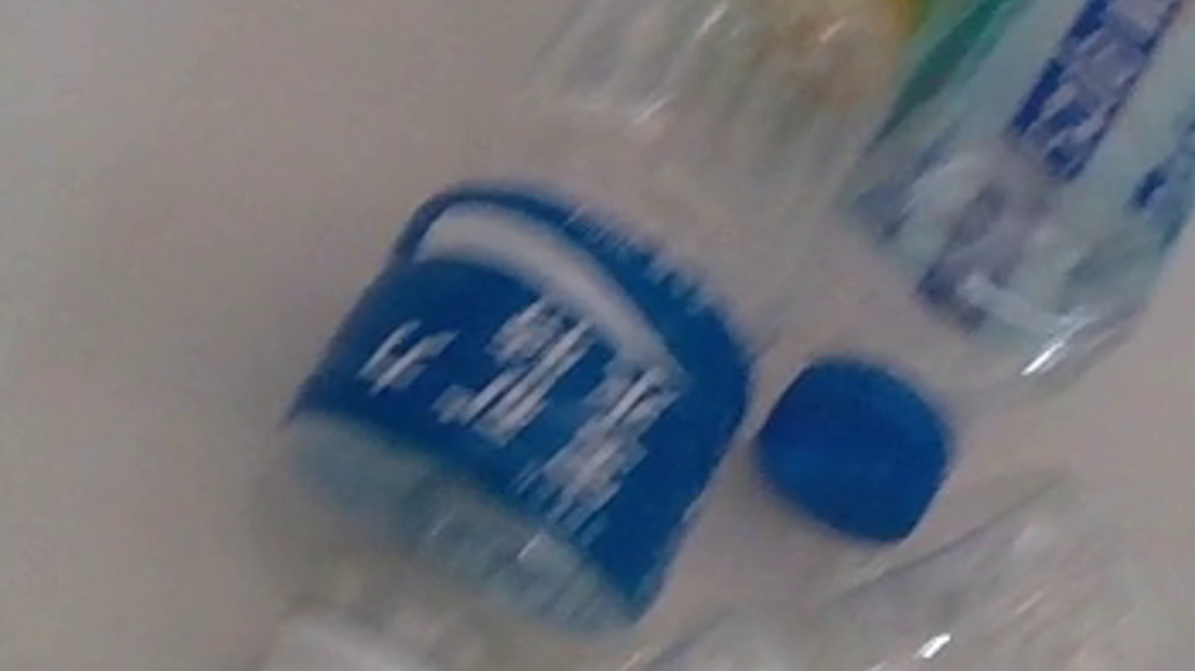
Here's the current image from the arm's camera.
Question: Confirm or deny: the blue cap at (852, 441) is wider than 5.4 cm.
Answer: nope

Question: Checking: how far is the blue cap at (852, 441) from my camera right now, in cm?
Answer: 22.4

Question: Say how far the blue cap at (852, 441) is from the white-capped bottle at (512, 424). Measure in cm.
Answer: 7.0

